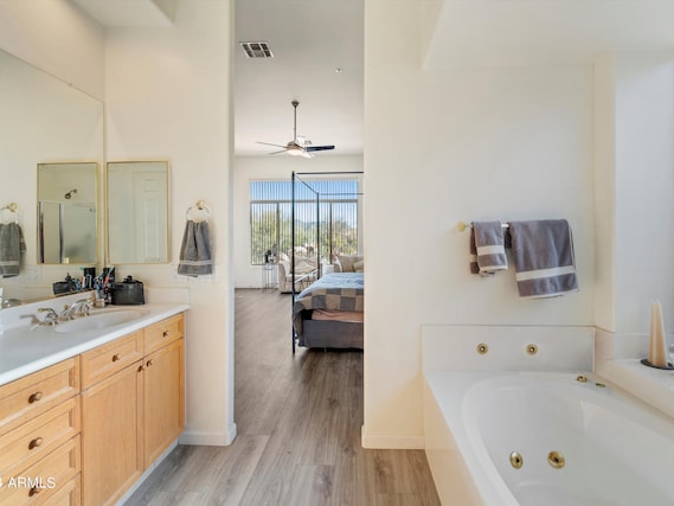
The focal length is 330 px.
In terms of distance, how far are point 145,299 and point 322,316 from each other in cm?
188

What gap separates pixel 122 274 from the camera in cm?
217

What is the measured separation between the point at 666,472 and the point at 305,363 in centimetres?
273

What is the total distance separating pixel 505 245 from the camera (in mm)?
1902

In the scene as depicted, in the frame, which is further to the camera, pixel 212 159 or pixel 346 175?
pixel 346 175

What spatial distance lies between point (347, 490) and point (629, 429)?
1.33 metres

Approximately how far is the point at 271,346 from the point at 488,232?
2.96 metres

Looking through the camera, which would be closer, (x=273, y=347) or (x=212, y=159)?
(x=212, y=159)

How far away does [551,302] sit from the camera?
75.2 inches

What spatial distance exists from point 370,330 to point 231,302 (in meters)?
0.92

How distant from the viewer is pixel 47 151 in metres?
1.82

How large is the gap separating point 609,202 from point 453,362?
127 centimetres

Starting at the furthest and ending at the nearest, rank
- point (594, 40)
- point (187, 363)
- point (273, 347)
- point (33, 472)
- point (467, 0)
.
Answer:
point (273, 347), point (187, 363), point (594, 40), point (467, 0), point (33, 472)

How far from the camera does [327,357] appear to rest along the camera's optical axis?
3.58 metres

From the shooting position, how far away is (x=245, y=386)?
9.46 ft

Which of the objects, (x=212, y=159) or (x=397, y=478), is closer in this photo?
(x=397, y=478)

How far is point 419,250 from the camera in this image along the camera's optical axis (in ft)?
6.52

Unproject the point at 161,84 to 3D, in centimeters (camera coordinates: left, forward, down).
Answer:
(111, 212, -107)

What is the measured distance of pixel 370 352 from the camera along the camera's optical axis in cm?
203

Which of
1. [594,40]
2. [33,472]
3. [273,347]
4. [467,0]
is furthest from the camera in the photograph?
[273,347]

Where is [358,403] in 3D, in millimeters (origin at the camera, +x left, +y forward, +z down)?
(-170, 2552, 1174)

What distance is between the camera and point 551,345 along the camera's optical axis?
6.24 ft

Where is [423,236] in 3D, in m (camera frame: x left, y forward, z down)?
(-0.53, 1.98, -0.10)
